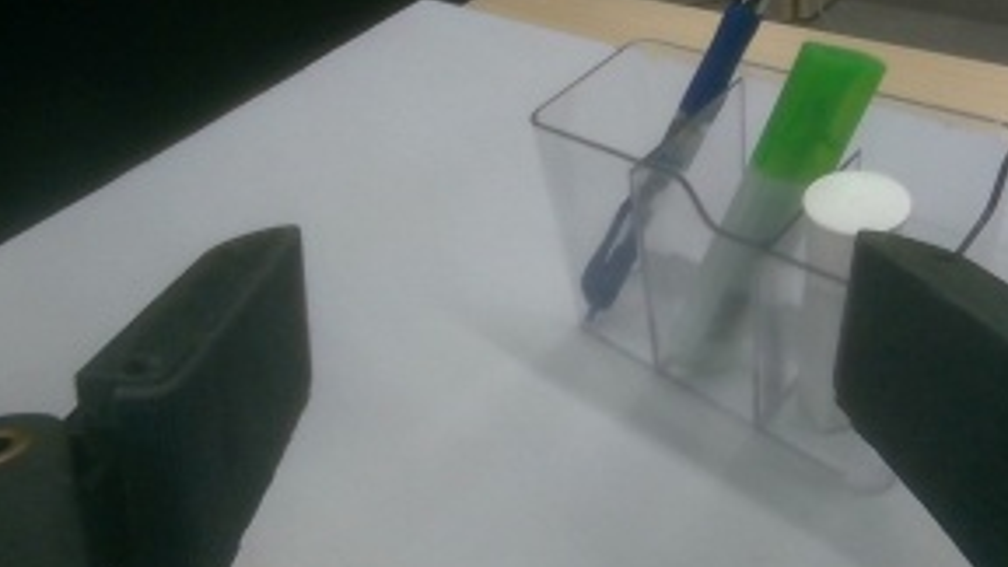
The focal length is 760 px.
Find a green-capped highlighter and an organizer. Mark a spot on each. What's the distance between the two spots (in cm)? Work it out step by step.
Green-capped highlighter: at (834, 71), depth ≈ 21.1 cm
Organizer: at (939, 148), depth ≈ 21.3 cm
Difference across the image ≈ 3.7 cm
Depth difference = 21.3 − 21.1 = 0.2 cm
Straight-line distance = √(difference across the image² + depth difference²) = √(3.7² + 0.2²) = 3.7 cm
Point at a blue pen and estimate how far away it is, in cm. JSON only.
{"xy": [614, 257], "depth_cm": 26.1}
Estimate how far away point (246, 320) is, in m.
0.075
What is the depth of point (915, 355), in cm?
8.3
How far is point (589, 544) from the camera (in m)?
0.241
